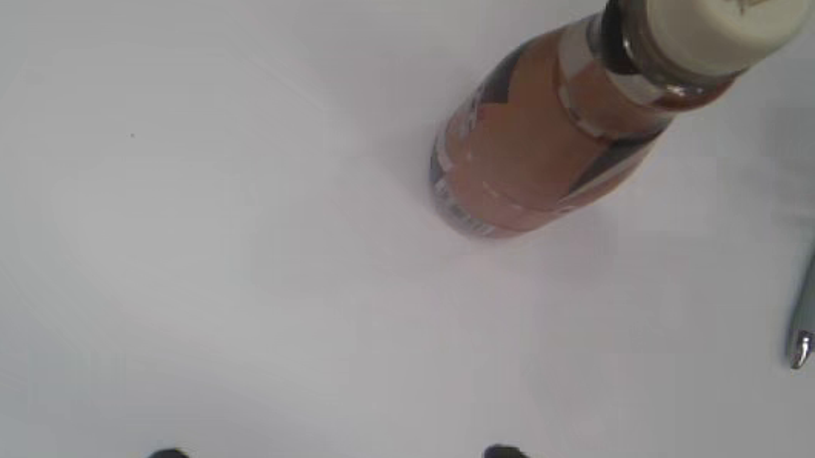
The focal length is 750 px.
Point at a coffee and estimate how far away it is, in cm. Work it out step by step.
Position in the image: (571, 105)
Opposite edges: (573, 23), (664, 131)
Span in the image = √((664 − 573)² + (131 − 23)²) = 141 px
Real span ≈ 3.9 cm
Distance from the camera = focal length × real span / span in the image = 750 × 3.9 / 141 = 20.7 cm
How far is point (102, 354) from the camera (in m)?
0.288
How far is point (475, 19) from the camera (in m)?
0.323
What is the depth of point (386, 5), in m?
0.318
